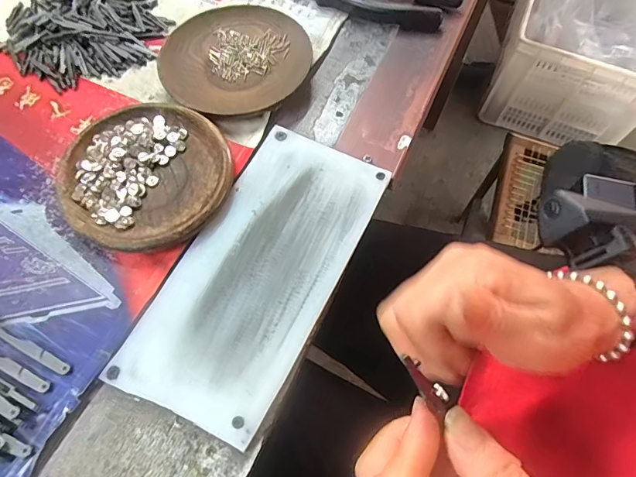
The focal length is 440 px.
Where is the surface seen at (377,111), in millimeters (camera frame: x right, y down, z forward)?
(46, -99, 340)

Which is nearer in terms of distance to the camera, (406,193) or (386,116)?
(386,116)

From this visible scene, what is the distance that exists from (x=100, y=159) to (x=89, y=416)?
0.163 m

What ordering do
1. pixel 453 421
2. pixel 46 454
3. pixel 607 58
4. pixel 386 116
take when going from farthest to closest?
1. pixel 607 58
2. pixel 386 116
3. pixel 46 454
4. pixel 453 421

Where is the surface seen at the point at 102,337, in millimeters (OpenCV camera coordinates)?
(-128, 58, 257)

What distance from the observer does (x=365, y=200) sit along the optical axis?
0.294 m

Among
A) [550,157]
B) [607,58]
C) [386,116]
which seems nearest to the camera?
[386,116]

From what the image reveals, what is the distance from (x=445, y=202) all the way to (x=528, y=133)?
1.072 feet

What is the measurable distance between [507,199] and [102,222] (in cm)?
62.6

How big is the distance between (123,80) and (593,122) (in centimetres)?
109.6

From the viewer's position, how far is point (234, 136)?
32.4cm

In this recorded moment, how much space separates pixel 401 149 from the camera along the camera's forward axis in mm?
320

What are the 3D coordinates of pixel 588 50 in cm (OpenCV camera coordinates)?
(60.5, -41.9, 97.3)

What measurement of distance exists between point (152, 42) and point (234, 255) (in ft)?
0.703

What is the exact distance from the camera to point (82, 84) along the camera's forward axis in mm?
345

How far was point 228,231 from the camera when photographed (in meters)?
0.284

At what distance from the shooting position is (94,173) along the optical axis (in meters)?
0.291

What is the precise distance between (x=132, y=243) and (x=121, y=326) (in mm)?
50

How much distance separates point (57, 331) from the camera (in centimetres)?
26.0

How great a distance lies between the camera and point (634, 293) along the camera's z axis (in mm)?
239

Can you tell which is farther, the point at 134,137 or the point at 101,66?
the point at 101,66

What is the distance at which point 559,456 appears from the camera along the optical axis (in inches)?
10.90

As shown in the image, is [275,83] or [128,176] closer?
[128,176]
